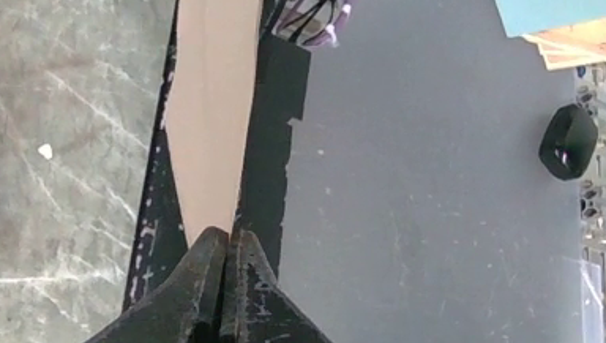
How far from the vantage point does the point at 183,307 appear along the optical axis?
0.097m

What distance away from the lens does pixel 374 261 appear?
595 millimetres

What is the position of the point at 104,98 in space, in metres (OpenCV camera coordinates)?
(-0.144, -0.053, 0.485)

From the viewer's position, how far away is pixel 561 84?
81.7cm

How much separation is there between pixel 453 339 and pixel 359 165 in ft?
0.596

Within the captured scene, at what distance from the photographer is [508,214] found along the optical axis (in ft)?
2.338

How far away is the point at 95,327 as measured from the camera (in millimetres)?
449

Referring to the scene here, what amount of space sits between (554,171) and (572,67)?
0.515 feet

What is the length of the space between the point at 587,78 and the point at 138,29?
582 mm

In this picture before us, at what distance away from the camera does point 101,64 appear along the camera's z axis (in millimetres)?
489

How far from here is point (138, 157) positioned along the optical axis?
491 millimetres

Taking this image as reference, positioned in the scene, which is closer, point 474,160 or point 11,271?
point 11,271

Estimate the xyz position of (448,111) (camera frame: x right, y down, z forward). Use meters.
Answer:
(0.145, -0.060, 0.693)

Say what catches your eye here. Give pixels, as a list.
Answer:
- letter (220, 48)

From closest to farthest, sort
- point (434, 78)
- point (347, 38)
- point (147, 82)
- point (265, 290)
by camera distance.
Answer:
point (265, 290), point (147, 82), point (347, 38), point (434, 78)

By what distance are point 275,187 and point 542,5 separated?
0.457 m

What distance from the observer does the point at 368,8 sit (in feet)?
2.155

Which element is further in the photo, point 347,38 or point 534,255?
point 534,255
